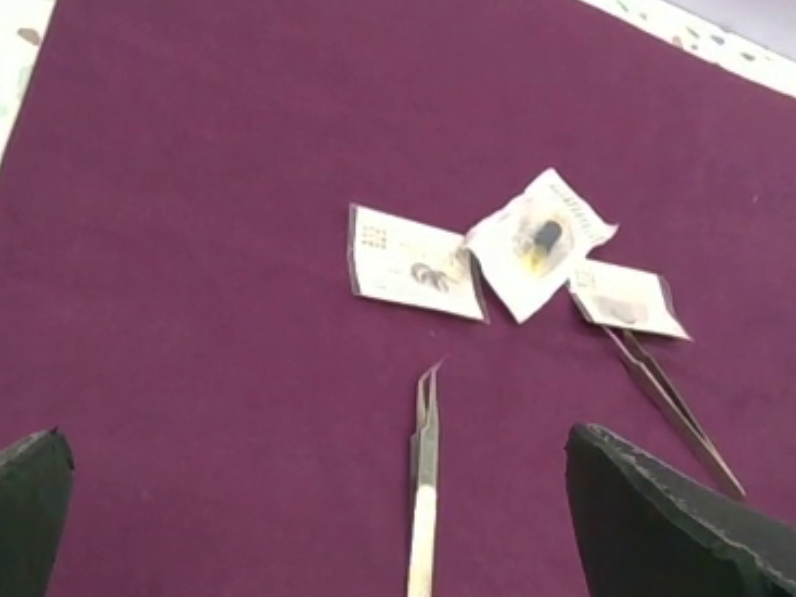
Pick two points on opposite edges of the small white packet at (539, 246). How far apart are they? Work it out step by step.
True size ≈ 4.8 cm
Edges: (501, 208), (567, 274)
Apparent size = √((567 − 501)² + (274 − 208)²) = 93 px
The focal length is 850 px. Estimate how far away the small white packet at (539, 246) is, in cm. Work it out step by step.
Depth = focal length × true size / apparent size = 850 × 4.8 / 93 = 43.9 cm
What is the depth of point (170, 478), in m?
0.295
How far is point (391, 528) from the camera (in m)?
0.322
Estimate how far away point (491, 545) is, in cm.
33.7
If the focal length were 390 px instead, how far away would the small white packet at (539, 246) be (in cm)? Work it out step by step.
Depth = focal length × true size / apparent size = 390 × 4.8 / 93 = 20.1 cm
